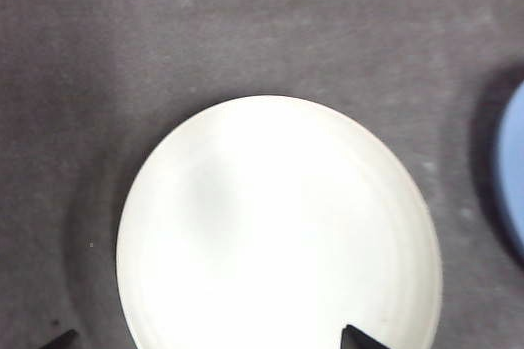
When the white plate seen at (x=275, y=230) is moved to the blue plate seen at (x=510, y=151), does it go right or left in the photo?
Right
Relative to the white plate seen at (x=275, y=230), is the blue plate seen at (x=510, y=151) up or down in the image?
Up
